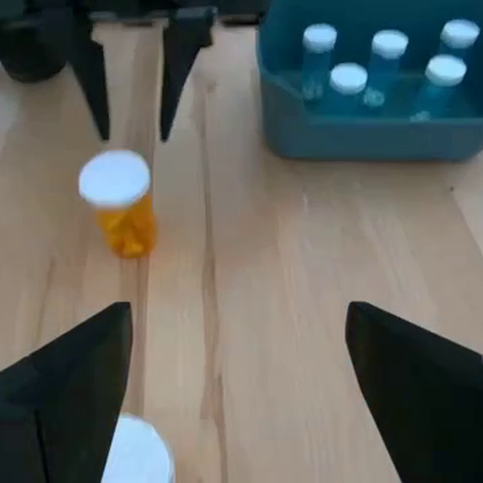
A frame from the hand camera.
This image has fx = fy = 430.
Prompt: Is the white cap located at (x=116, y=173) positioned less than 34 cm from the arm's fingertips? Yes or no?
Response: Yes

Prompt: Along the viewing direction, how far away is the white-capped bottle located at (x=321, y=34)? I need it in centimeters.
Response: ~35.7 cm

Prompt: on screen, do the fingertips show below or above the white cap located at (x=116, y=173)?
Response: Below

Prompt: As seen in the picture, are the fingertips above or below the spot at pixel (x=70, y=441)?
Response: Above

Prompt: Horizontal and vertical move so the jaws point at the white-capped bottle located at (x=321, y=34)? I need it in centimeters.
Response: 9.2 cm to the right, 9.3 cm up

